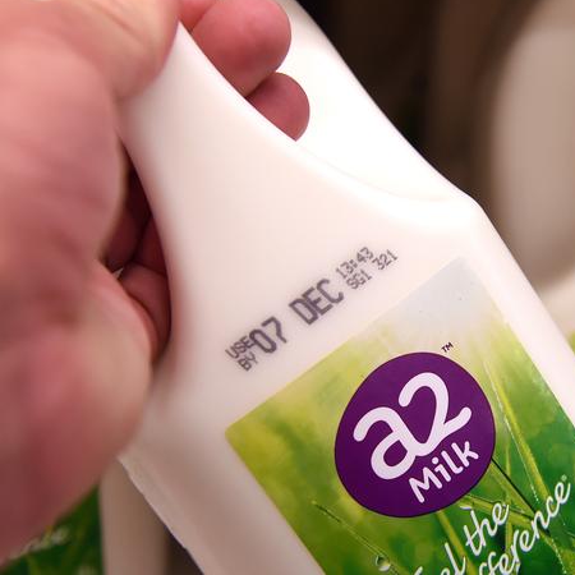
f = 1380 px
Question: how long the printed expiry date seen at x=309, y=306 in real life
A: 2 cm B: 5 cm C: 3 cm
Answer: B

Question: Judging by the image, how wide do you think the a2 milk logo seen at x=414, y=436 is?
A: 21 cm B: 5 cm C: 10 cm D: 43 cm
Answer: B

